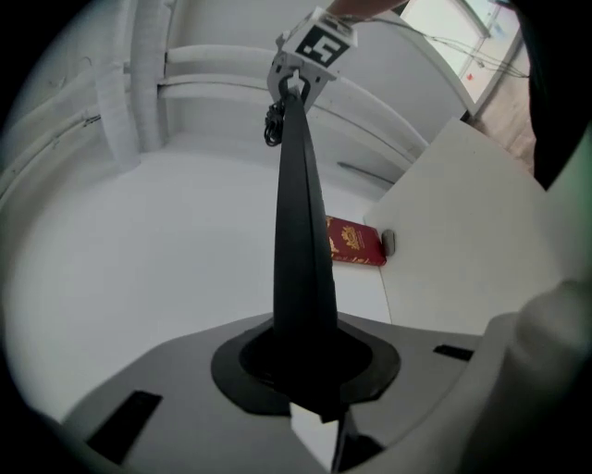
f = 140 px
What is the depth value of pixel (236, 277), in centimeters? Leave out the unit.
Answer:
36
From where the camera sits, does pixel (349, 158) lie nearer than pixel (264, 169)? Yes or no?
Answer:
No
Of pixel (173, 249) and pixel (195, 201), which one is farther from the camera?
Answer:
pixel (195, 201)
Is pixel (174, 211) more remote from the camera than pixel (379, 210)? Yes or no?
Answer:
No
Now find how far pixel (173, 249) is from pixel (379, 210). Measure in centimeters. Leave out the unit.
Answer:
82
